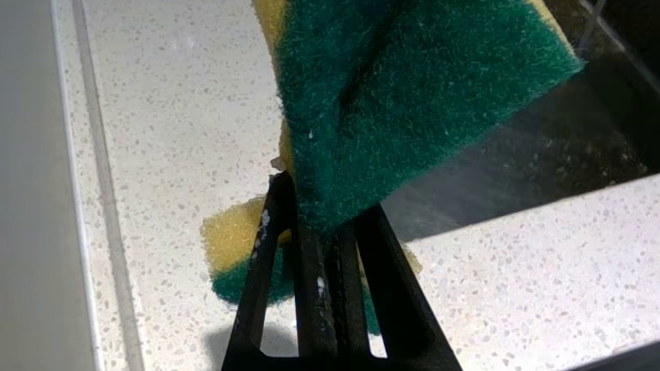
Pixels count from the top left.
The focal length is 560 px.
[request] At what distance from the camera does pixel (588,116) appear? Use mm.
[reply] about 689 mm
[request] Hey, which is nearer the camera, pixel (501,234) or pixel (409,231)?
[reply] pixel (501,234)
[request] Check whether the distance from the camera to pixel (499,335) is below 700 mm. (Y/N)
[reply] Y
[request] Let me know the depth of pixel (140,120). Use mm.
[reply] about 387 mm
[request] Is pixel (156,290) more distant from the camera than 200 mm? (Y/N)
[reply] Y
